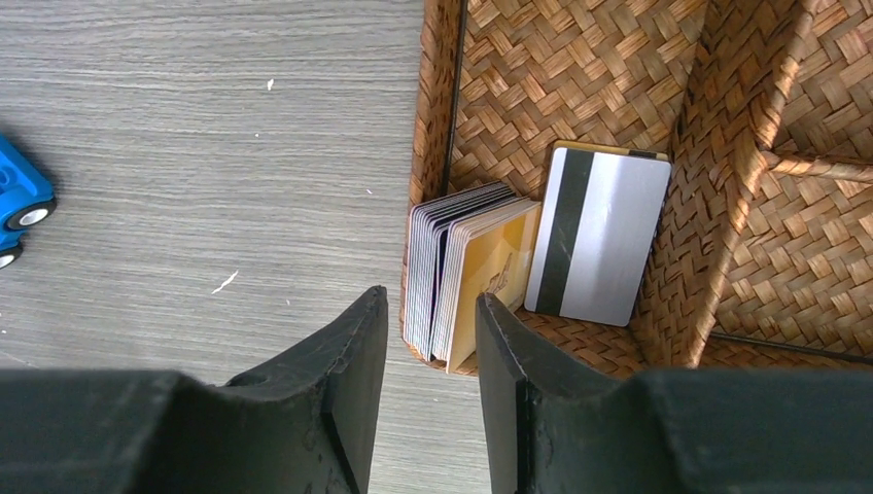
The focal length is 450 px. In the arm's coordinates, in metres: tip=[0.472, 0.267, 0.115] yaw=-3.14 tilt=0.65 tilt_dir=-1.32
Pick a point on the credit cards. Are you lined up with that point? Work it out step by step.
Credit cards: pixel (454, 272)
Spot straight below the gripper: (437, 285)
Offset right in the image ≈ 0.007 m
Offset up in the image ≈ 0.006 m
Image right, in the arm's axes = (cos(yaw), sin(yaw)) = (cos(-3.14), sin(-3.14)) = (-1.000, -0.002)
Image up, in the arm's axes = (-sin(yaw), cos(yaw)) = (0.002, -1.000)
Move = offset right · image right + offset up · image up = 0.007 · (-1.000, -0.002) + 0.006 · (0.002, -1.000) = (-0.007, -0.006) m
New position = tip + move = (0.472, 0.267) + (-0.007, -0.006) = (0.465, 0.261) m
Length of the move = √((-0.007)² + (-0.006)²) = 0.009 m
Lined up (within 0.02 m)? 0.009 < 0.02, so yes
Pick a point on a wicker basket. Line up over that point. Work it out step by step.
Wicker basket: pixel (577, 83)
Spot straight below the gripper: (437, 285)
Offset right in the image ≈ 0.052 m
Offset up in the image ≈ 0.077 m
Image right, in the arm's axes = (cos(yaw), sin(yaw)) = (cos(-3.14), sin(-3.14)) = (-1.000, -0.002)
Image up, in the arm's axes = (-sin(yaw), cos(yaw)) = (0.002, -1.000)
Move = offset right · image right + offset up · image up = 0.052 · (-1.000, -0.002) + 0.077 · (0.002, -1.000) = (-0.052, -0.077) m
New position = tip + move = (0.472, 0.267) + (-0.052, -0.077) = (0.420, 0.190) m
Length of the move = √((-0.052)² + (-0.077)²) = 0.093 m
Already lined up (within 0.02 m)? 0.093 ≥ 0.02, so no
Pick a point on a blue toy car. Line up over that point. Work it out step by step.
Blue toy car: pixel (14, 201)
Spot straight below the gripper: (437, 285)
Offset right in the image ≈ -0.254 m
Offset up in the image ≈ 0.014 m
Image right, in the arm's axes = (cos(yaw), sin(yaw)) = (cos(-3.14), sin(-3.14)) = (-1.000, -0.002)
Image up, in the arm's axes = (-sin(yaw), cos(yaw)) = (0.002, -1.000)
Move = offset right · image right + offset up · image up = -0.254 · (-1.000, -0.002) + 0.014 · (0.002, -1.000) = (0.254, -0.013) m
New position = tip + move = (0.472, 0.267) + (0.254, -0.013) = (0.726, 0.254) m
Length of the move = √(0.254² + (-0.013)²) = 0.254 m
Already lined up (within 0.02 m)? 0.254 ≥ 0.02, so no
